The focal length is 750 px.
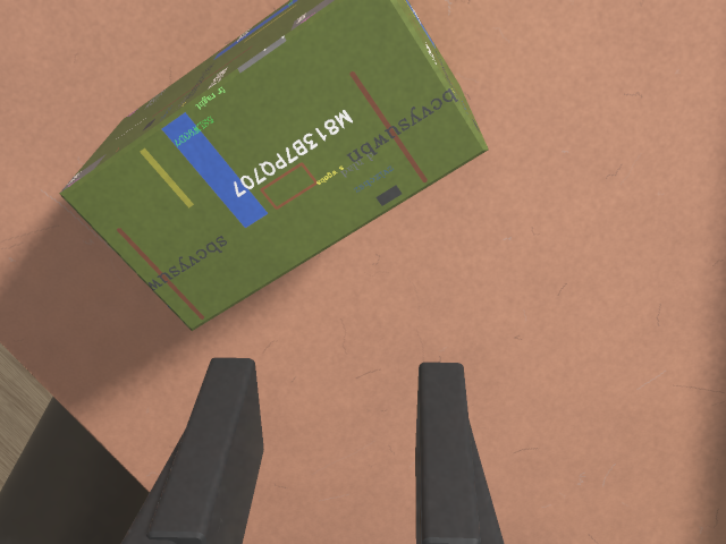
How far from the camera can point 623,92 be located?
0.569 ft

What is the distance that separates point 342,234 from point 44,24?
8.3 centimetres

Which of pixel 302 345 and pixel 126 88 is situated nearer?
pixel 126 88

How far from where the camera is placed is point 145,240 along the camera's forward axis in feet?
0.46

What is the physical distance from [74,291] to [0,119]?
0.153ft

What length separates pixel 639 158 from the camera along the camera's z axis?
0.18 metres

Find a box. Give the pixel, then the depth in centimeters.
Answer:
(276,151), 13.3 centimeters

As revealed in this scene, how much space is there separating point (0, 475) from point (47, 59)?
110.4 centimetres

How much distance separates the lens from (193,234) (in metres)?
0.14

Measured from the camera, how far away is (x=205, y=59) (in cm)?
16.9

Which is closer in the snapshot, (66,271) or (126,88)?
(126,88)

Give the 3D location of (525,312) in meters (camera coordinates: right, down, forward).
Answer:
(0.044, 0.011, 0.203)

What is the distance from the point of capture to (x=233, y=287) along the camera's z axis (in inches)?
5.77

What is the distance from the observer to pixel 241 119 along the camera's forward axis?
0.427ft

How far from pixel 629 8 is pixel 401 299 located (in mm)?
90

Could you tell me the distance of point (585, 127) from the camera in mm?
178

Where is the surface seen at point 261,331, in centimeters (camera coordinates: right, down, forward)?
(-2.7, 1.6, 20.5)
